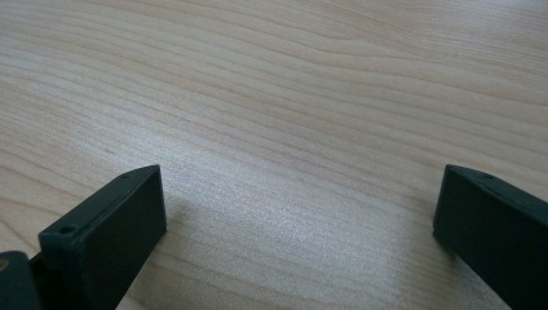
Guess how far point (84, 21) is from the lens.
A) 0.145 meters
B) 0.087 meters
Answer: A
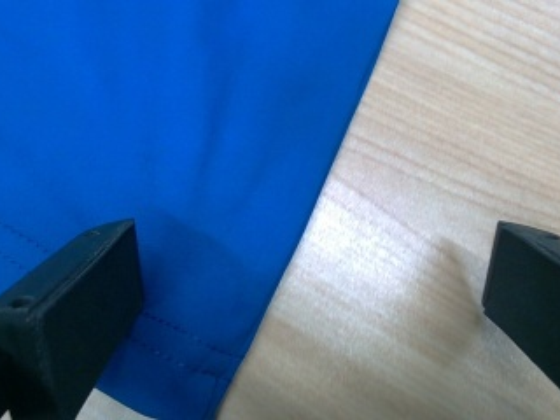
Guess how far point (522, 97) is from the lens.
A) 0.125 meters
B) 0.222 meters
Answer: A
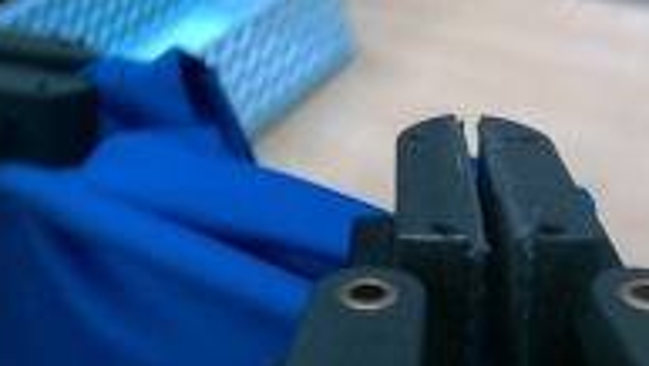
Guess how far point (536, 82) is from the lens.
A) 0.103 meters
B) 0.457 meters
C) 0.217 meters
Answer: B
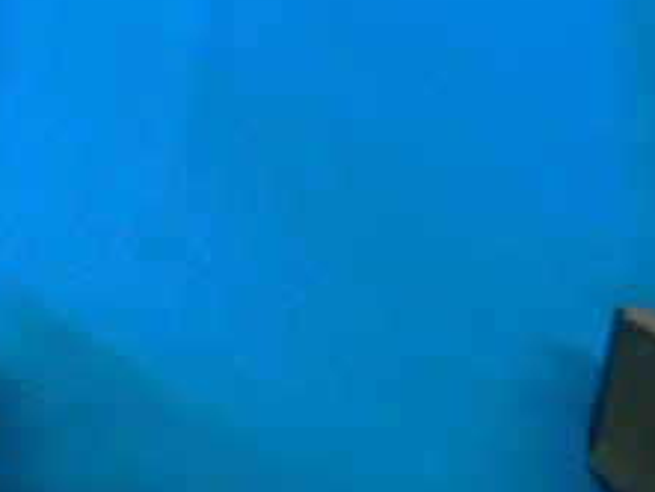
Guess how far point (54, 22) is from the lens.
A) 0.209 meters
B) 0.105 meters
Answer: B
